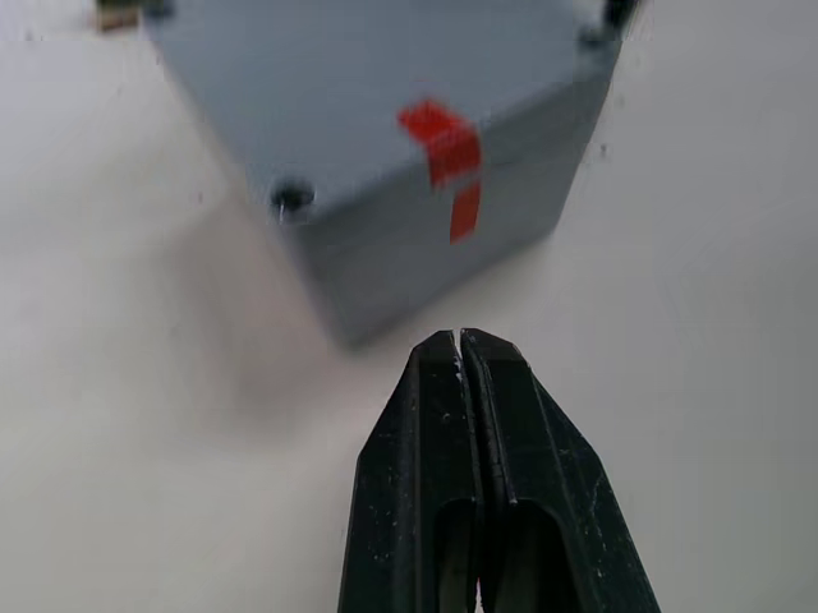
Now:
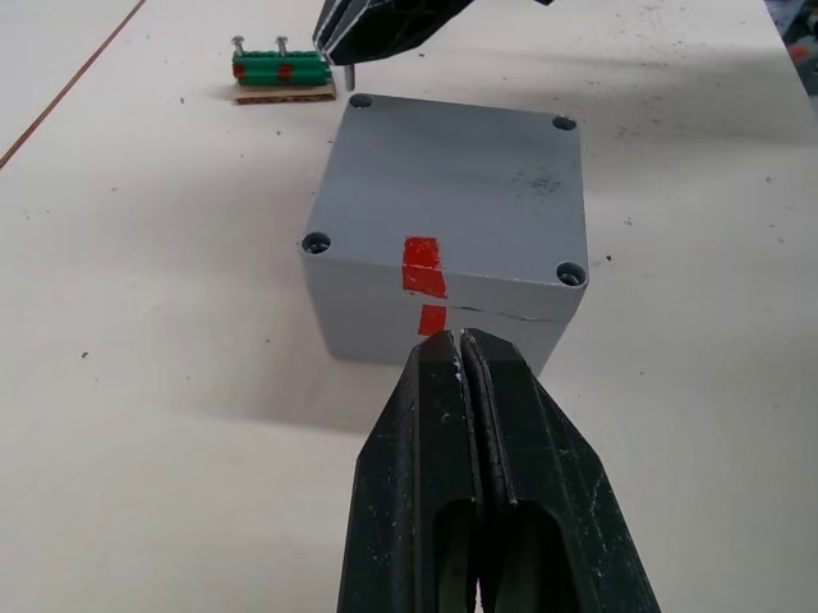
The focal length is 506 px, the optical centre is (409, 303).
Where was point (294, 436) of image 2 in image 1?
[226, 469]
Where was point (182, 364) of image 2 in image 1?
[64, 397]
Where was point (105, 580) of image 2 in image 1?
out of view
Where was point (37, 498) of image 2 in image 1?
out of view
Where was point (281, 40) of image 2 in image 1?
out of view
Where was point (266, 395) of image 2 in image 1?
[182, 419]
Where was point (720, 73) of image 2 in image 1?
out of view
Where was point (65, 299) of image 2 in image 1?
out of view
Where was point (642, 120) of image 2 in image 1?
out of view
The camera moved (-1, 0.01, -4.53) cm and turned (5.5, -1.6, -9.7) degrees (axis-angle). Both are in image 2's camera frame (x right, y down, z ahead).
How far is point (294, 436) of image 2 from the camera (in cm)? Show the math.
Same point in image 1: (226, 469)
Lens distortion: small
Corrected for the turn = (226, 469) rotated by (-5.5, 1.6, 9.7) degrees = (206, 489)
Shift in x = 206 - 294 = -88 px
Pixels from centre = 206 - 409 = -203 px
Depth = (focal length · move right - pixels from centre · move ahead) / shift = (506 · (-1) - (-203) · (-4.53)) / (-88) = (-506 - 919.59) / (-88) = -1425.59 / (-88) = 16.2 cm
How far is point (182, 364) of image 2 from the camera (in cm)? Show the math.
Same point in image 1: (64, 397)
Lens distortion: small
Corrected for the turn = (64, 397) rotated by (-5.5, 1.6, 9.7) degrees = (64, 387)
Shift in x = 64 - 182 = -118 px
Pixels from centre = 64 - 409 = -345 px
Depth = (focal length · move right - pixels from centre · move ahead) / shift = (506 · (-1) - (-345) · (-4.53)) / (-118) = (-506 - 1562.85) / (-118) = -2068.85 / (-118) = 17.5 cm
